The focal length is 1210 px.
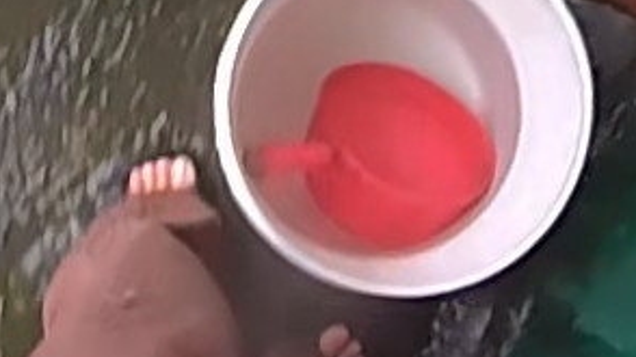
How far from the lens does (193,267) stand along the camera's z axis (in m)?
1.073

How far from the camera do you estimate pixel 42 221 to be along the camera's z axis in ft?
4.221

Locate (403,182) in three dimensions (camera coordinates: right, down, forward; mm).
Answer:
(83, 4, 1168)

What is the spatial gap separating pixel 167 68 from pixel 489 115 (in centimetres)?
34.7

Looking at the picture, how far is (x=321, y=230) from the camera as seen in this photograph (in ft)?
3.811

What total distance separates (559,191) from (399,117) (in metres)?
0.213

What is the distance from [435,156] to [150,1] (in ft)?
1.182

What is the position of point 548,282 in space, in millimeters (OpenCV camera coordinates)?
(248, 112, 1295)

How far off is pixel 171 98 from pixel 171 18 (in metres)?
0.086

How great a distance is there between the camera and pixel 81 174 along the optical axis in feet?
4.233

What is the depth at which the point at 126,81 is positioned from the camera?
1.299m

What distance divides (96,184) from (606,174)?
53.8 centimetres

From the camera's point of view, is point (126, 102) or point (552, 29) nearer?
point (552, 29)

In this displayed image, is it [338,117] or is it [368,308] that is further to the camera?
[368,308]

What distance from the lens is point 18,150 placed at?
128.2cm

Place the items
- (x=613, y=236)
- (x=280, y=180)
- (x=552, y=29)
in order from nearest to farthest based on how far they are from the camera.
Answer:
(x=552, y=29)
(x=280, y=180)
(x=613, y=236)

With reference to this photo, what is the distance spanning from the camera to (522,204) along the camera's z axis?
1073 millimetres

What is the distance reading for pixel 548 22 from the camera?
983 millimetres

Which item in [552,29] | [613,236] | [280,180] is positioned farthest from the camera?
[613,236]

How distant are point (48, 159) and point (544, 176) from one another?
0.533 metres

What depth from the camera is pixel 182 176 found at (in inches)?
49.78

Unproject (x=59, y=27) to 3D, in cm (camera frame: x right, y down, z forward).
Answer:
(-27.1, -15.8, 128.3)
